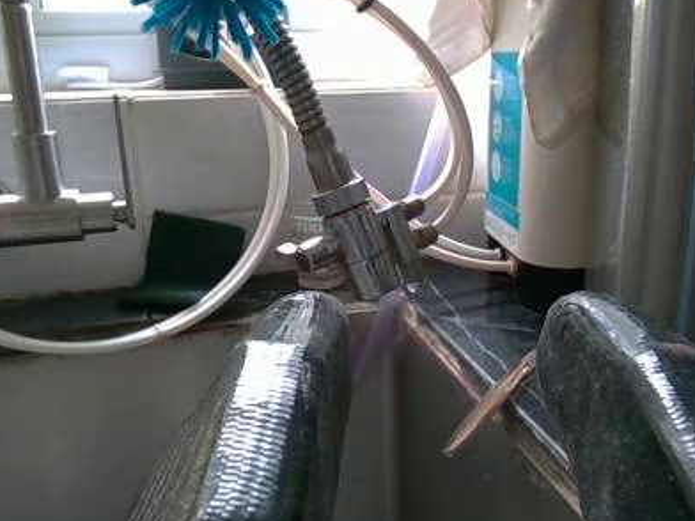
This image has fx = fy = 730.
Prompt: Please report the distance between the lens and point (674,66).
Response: 26.9 centimeters.

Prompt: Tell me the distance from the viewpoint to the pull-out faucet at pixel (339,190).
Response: 30.4 centimeters.

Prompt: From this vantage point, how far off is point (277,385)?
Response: 7.0 centimeters.

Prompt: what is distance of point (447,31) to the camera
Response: 45.2 centimeters.

